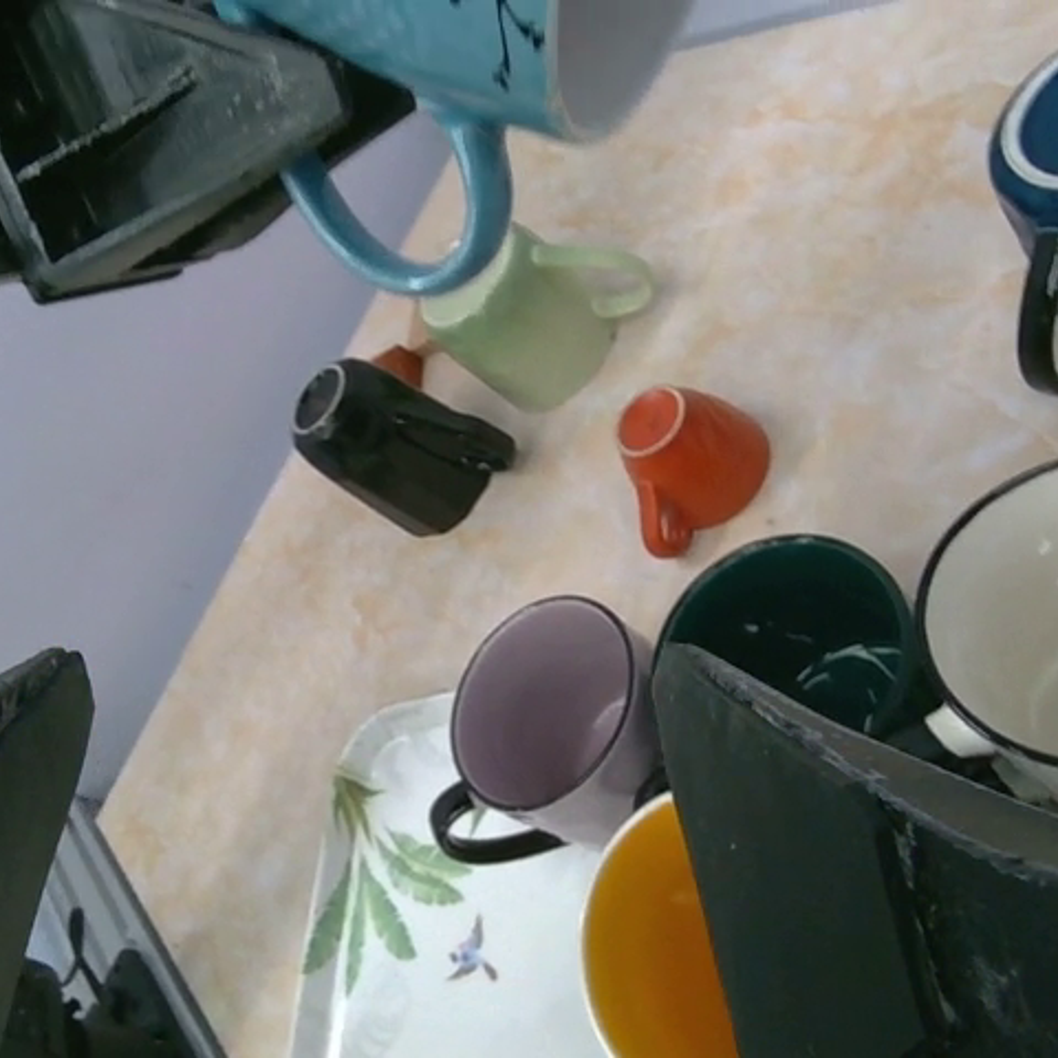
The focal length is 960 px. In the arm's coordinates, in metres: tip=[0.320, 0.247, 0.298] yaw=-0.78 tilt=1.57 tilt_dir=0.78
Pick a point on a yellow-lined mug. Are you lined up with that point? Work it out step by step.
Yellow-lined mug: at (653, 979)
Spot straight below the gripper: (985, 1004)
Offset right in the picture ≈ -0.061 m
Offset up in the picture ≈ 0.000 m
Picture right, in the arm's axes = (cos(yaw), sin(yaw)) = (cos(-0.78), sin(-0.78)) = (0.711, -0.703)
Picture up, in the arm's axes = (-sin(yaw), cos(yaw)) = (0.703, 0.711)
Move = offset right × picture right + offset up × picture up = -0.061 × (0.711, -0.703) + 0.000 × (0.703, 0.711) = (-0.043, 0.043) m
New position = tip + move = (0.320, 0.247) + (-0.043, 0.043) = (0.277, 0.290) m
Length of the move = √((-0.043)² + 0.043²) = 0.061 m
Lined up (within 0.02 m)? 0.061 ≥ 0.02, so no
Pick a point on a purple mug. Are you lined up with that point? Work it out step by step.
Purple mug: at (556, 748)
Spot straight below the gripper: (985, 1004)
Offset right in the picture ≈ -0.117 m
Offset up in the picture ≈ 0.117 m
Picture right, in the arm's axes = (cos(yaw), sin(yaw)) = (cos(-0.78), sin(-0.78)) = (0.711, -0.703)
Picture up, in the arm's axes = (-sin(yaw), cos(yaw)) = (0.703, 0.711)
Move = offset right × picture right + offset up × picture up = -0.117 × (0.711, -0.703) + 0.117 × (0.703, 0.711) = (-0.001, 0.165) m
New position = tip + move = (0.320, 0.247) + (-0.001, 0.165) = (0.319, 0.412) m
Length of the move = √((-0.001)² + 0.165²) = 0.165 m
Lined up (within 0.02 m)? 0.165 ≥ 0.02, so no
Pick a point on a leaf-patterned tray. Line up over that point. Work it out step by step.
Leaf-patterned tray: at (446, 979)
Spot straight below the gripper: (985, 1004)
Offset right in the picture ≈ -0.227 m
Offset up in the picture ≈ 0.054 m
Picture right, in the arm's axes = (cos(yaw), sin(yaw)) = (cos(-0.78), sin(-0.78)) = (0.711, -0.703)
Picture up, in the arm's axes = (-sin(yaw), cos(yaw)) = (0.703, 0.711)
Move = offset right × picture right + offset up × picture up = -0.227 × (0.711, -0.703) + 0.054 × (0.703, 0.711) = (-0.123, 0.198) m
New position = tip + move = (0.320, 0.247) + (-0.123, 0.198) = (0.197, 0.445) m
Length of the move = √((-0.123)² + 0.198²) = 0.233 m
Lined up before moving (within 0.02 m)? 0.233 ≥ 0.02, so no
